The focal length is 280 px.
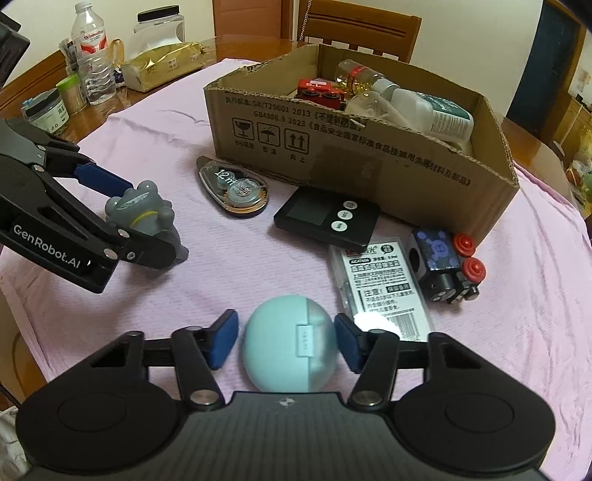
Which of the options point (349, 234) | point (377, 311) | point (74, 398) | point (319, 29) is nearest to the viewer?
point (74, 398)

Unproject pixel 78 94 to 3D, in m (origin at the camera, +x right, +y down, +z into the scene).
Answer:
(-0.395, -0.301, 0.339)

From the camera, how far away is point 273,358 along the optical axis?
12.0 centimetres

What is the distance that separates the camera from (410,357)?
8.8 centimetres

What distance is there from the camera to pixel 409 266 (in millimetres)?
176

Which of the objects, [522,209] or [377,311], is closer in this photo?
[377,311]

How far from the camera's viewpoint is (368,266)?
0.576ft

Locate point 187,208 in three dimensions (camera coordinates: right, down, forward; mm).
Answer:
(-82, -37, 213)

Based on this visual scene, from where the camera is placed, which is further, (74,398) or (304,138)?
(304,138)

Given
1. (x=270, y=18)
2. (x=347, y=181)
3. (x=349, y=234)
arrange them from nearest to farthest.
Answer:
(x=349, y=234), (x=347, y=181), (x=270, y=18)

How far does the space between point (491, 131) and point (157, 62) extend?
0.49 m

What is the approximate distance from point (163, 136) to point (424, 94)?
306mm

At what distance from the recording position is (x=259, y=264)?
0.610 feet

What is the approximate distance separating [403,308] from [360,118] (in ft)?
0.40

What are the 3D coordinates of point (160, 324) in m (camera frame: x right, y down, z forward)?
(-0.081, 0.045, 0.159)

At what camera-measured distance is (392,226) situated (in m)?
0.20

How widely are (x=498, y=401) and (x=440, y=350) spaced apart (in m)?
0.03

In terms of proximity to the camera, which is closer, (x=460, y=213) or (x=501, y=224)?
(x=460, y=213)

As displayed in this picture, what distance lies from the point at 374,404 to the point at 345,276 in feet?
0.40

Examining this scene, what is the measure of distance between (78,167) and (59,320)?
0.12 metres

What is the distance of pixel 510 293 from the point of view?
172 mm

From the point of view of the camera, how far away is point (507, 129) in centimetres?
36.9

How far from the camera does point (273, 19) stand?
1541mm
